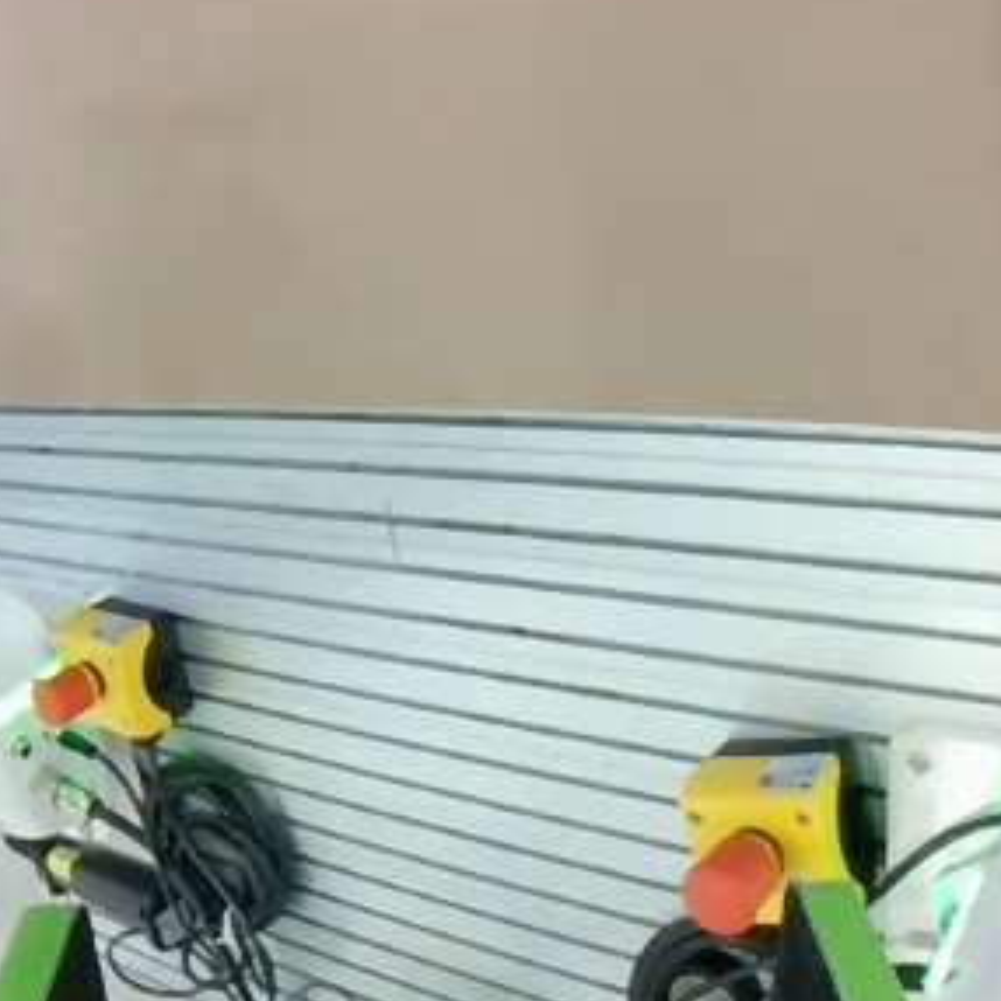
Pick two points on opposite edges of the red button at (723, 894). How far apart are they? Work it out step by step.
Actual size ~ 4.8 cm
Opposite edges: (697, 921), (771, 847)
Apparent size = sqrt((771 - 697)**2 + (921 - 847)**2) = 105 px
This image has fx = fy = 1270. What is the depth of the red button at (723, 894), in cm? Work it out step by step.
Depth = focal length * actual size / apparent size = 1270 * 4.8 / 105 = 58.1 cm
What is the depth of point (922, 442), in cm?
51.7
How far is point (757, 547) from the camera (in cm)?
58.7
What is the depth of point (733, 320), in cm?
40.8
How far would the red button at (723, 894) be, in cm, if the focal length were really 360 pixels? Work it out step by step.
Depth = focal length * actual size / apparent size = 360 * 4.8 / 105 = 16.5 cm
